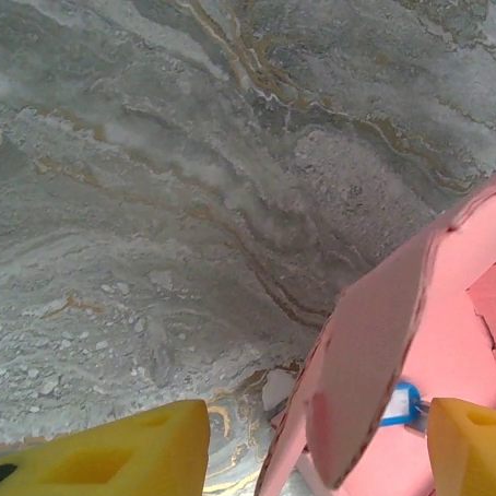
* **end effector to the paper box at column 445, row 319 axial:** 151 millimetres
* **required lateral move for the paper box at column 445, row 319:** Right
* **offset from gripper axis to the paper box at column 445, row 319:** Right: 78 millimetres, then down: 71 millimetres
